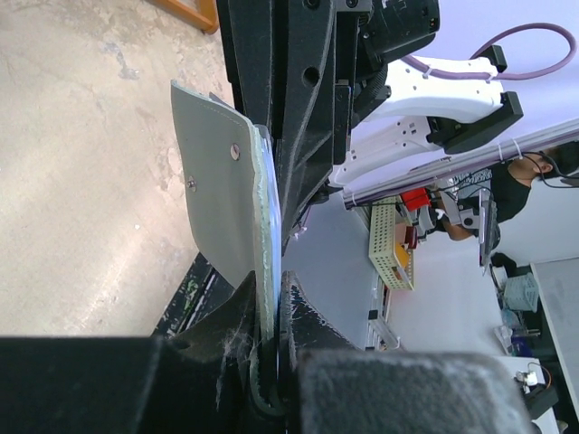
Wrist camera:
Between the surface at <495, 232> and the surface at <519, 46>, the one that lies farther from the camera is the surface at <495, 232>.
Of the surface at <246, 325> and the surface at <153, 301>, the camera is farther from the surface at <153, 301>.
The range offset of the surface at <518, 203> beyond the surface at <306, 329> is 158.2 centimetres.
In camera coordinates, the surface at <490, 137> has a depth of 46.9 centimetres.
